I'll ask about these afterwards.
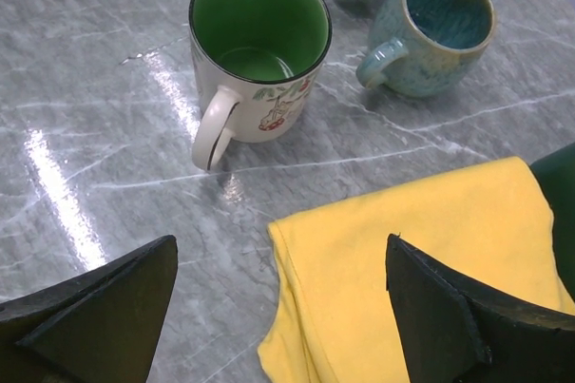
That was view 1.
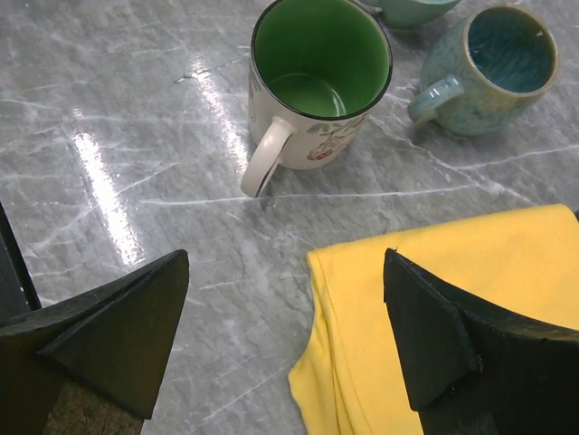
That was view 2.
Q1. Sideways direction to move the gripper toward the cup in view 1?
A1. right

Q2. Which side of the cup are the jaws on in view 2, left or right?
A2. left

